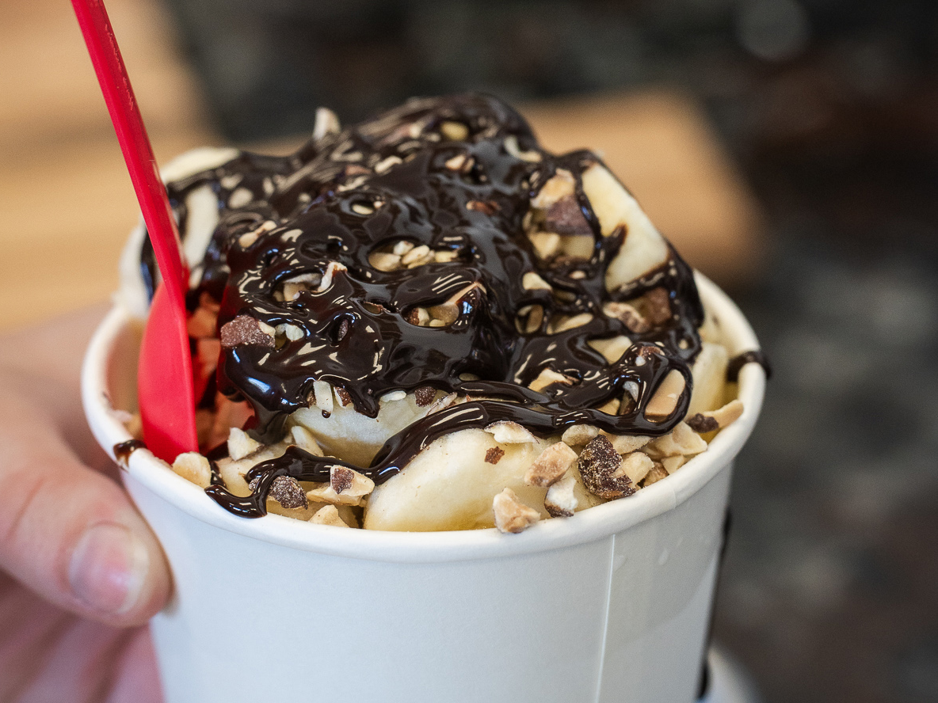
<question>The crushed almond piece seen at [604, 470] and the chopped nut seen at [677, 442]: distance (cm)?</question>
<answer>1.4cm.</answer>
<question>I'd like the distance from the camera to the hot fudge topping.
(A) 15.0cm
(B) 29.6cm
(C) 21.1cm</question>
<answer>C</answer>
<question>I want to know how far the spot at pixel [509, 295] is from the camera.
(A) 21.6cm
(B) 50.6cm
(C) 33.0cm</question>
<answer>A</answer>
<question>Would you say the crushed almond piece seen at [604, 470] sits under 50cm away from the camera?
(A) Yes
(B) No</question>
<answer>A</answer>
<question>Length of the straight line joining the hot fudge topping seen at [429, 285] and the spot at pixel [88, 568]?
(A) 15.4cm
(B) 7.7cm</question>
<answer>B</answer>
